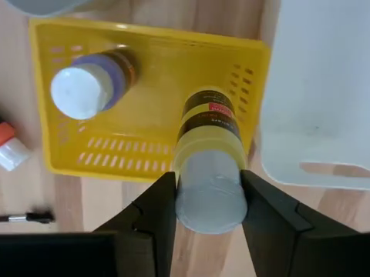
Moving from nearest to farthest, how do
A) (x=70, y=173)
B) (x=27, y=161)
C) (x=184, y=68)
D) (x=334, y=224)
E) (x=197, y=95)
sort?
(x=334, y=224) < (x=197, y=95) < (x=70, y=173) < (x=184, y=68) < (x=27, y=161)

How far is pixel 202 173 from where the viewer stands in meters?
0.092

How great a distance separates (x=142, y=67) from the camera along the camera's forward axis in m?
0.217

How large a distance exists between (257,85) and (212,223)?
109mm

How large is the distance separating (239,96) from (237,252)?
8.14 inches

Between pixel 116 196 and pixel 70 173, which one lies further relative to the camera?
pixel 116 196

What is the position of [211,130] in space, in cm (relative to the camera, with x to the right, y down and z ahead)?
(1.2, -0.4, 11.2)

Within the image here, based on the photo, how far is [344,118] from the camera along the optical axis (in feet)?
0.761

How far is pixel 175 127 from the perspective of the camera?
0.783ft

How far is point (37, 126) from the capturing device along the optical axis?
0.799 feet

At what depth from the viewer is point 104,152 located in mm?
220

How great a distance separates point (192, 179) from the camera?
0.092 meters

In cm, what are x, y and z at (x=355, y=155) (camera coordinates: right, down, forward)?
(14.4, 1.5, 20.8)

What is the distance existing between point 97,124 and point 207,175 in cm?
17.6

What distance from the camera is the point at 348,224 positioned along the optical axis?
28.6 cm

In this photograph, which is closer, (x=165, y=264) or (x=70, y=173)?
(x=165, y=264)

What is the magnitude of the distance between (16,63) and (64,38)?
72 millimetres

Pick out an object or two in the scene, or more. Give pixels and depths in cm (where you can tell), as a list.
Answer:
- yellow paint bottle (208, 127): 11.5 cm
- purple bottle (88, 80): 12.4 cm
- yellow basket (78, 57)
